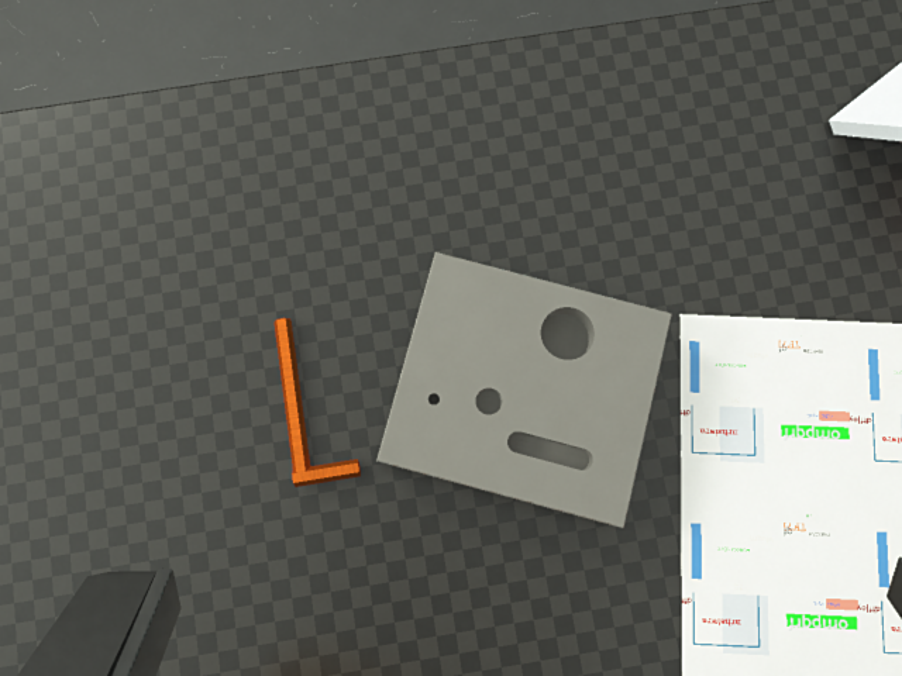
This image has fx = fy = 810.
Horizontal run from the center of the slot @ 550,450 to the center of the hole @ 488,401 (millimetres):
32 mm
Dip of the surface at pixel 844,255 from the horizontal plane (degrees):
0°
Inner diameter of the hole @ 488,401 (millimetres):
11 mm
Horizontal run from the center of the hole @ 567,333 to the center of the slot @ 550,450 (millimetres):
49 mm
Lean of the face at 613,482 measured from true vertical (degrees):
90°
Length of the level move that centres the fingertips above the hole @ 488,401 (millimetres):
43 mm
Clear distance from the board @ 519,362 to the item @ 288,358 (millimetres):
9 mm
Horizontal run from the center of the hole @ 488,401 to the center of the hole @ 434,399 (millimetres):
22 mm
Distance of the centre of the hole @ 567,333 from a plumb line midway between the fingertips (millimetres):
81 mm
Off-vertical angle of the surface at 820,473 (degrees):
90°
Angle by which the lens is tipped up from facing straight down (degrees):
10°
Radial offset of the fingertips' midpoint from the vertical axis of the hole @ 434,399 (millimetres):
46 mm
